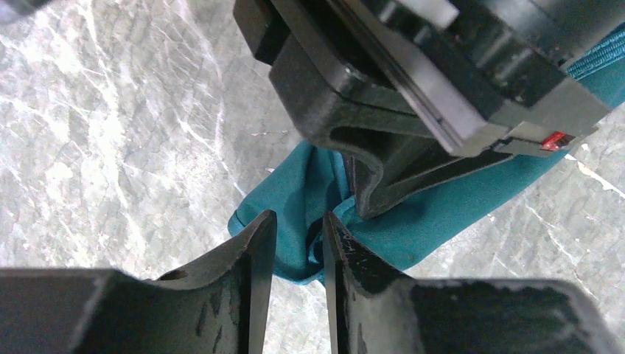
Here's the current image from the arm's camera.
Question: Please report the distance between the lens and the cloth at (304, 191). Answer in metres.
Answer: about 0.16m

